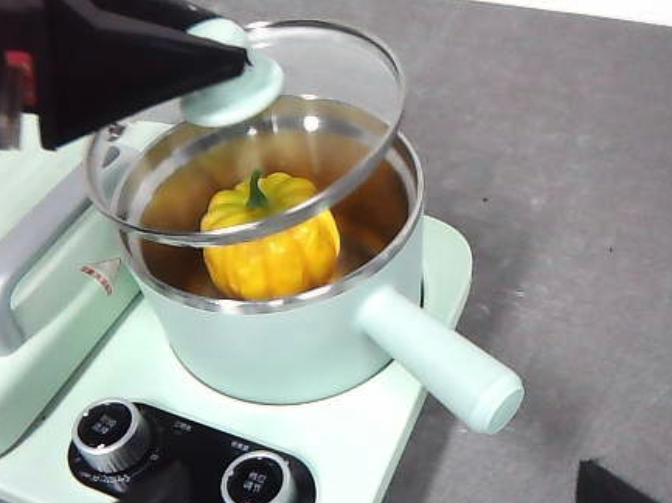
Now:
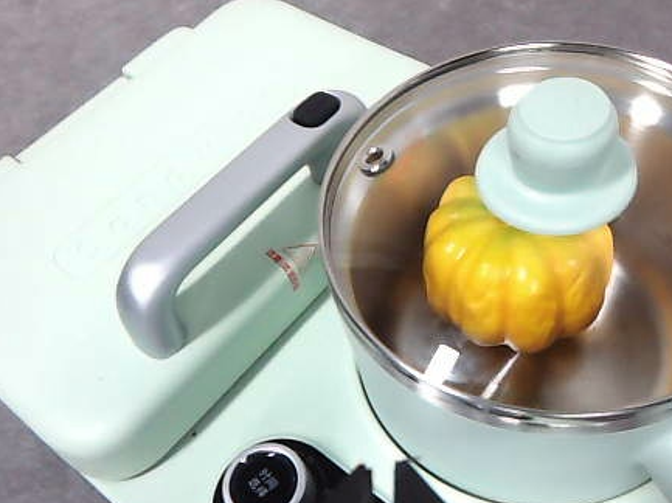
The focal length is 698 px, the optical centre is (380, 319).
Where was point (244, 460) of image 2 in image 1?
[87, 414]
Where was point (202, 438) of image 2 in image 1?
[51, 418]
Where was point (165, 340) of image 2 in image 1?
[7, 340]
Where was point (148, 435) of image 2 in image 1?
[4, 416]
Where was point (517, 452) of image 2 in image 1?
[276, 337]
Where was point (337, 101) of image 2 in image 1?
[117, 150]
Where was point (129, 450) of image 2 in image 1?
out of view
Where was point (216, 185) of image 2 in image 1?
[30, 218]
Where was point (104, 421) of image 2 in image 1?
out of view
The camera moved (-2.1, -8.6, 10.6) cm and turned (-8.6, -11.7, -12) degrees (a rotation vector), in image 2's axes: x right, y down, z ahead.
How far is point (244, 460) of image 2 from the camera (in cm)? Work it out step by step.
Same point in image 1: (87, 414)
Lens distortion: small
With the camera's turn undone = (87, 414) rotated by (8.6, 11.7, 12) degrees = (242, 262)
Disparity in y = 262 - 460 = -198 px
Pixels from centre = 262 - 319 = -57 px
Depth = (focal length × move down - pixels from centre × move ahead) / disparity = (698 × (-8.6) - (-57) × 10.6) / (-198) = (-6002.8 - (-604.2)) / (-198) = -5398.6 / (-198) = 27.3 cm
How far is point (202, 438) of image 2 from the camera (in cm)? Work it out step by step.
Same point in image 1: (51, 418)
Lens distortion: small
With the camera's turn undone = (51, 418) rotated by (8.6, 11.7, 12) degrees = (210, 259)
Disparity in y = 259 - 438 = -179 px
Pixels from centre = 259 - 319 = -60 px
Depth = (focal length × move down - pixels from centre × move ahead) / disparity = (698 × (-8.6) - (-60) × 10.6) / (-179) = (-6002.8 - (-636)) / (-179) = -5366.8 / (-179) = 30.0 cm
